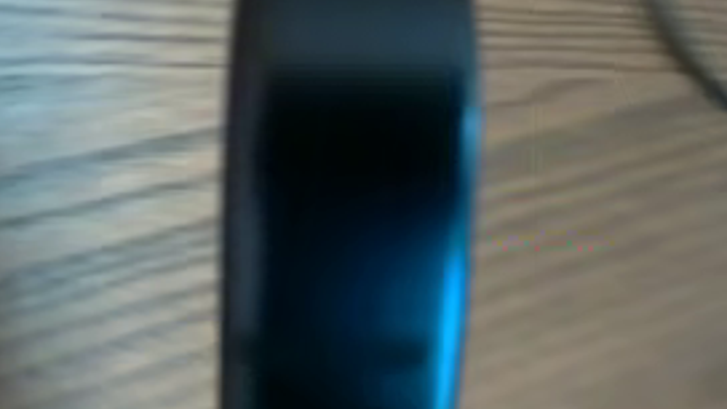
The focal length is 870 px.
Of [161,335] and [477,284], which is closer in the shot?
[161,335]

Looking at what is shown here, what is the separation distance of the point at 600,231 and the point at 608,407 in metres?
0.059

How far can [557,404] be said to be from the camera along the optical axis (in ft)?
0.922

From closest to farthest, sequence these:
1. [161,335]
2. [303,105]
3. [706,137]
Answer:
[303,105]
[161,335]
[706,137]

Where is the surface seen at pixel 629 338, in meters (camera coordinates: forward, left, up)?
(0.302, -0.089, -0.046)

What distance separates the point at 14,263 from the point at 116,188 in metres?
0.028

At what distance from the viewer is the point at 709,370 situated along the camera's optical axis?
33.2 cm

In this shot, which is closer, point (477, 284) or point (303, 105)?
point (303, 105)

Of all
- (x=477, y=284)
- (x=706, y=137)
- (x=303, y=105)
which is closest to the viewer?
(x=303, y=105)

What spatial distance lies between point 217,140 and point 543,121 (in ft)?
0.370

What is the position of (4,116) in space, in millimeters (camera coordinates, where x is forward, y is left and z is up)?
(176, 75, 18)

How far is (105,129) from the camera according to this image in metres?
0.189

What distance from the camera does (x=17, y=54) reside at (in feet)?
0.582

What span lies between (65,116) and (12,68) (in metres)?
0.015

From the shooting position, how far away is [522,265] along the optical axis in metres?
0.270

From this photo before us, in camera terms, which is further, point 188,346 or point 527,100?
point 527,100

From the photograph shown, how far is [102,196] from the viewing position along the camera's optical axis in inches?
7.43

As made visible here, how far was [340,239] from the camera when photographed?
46 mm

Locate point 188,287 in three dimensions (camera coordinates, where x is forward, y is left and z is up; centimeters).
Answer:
(20.2, 4.2, -2.0)

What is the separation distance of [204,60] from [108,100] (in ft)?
0.086

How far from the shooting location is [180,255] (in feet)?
0.658

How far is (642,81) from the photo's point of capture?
0.304m
